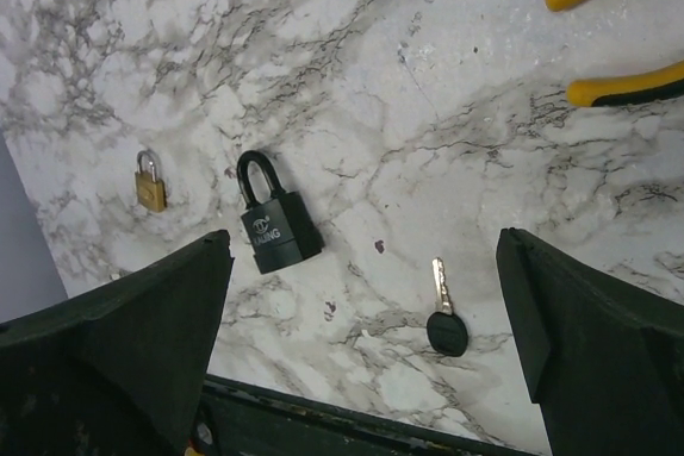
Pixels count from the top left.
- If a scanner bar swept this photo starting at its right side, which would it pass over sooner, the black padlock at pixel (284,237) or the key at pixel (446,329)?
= the key
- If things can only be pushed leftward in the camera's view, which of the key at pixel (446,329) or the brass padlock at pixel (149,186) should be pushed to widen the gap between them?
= the brass padlock
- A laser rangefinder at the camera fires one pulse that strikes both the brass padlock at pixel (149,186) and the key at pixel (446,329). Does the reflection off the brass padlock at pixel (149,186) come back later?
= yes
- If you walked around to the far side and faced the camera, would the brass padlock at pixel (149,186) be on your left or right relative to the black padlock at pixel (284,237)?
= right
